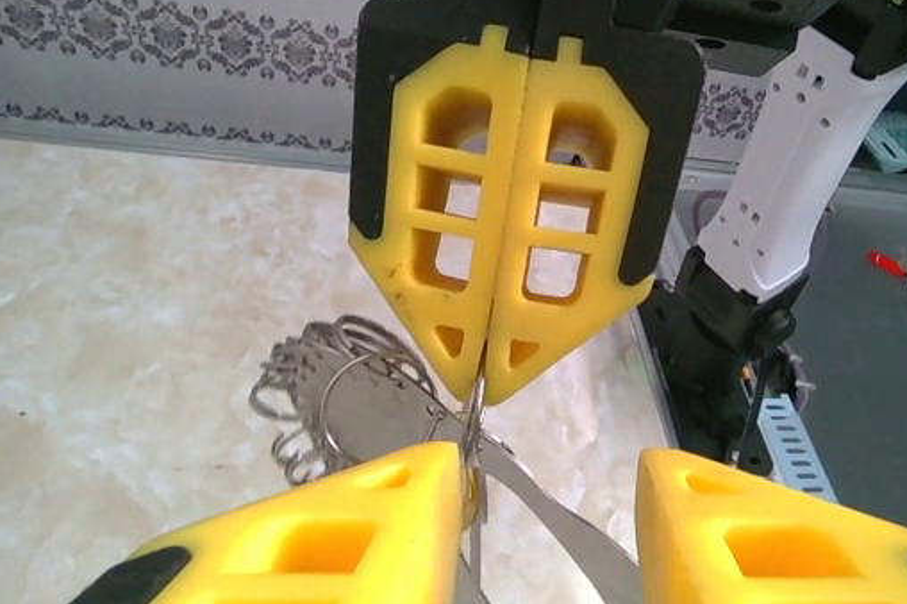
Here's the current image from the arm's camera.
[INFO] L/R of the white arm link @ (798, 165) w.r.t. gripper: right
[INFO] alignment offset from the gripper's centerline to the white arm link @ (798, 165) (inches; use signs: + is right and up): [5.8, -3.2]
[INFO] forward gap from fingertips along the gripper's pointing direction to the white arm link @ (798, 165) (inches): 12.7
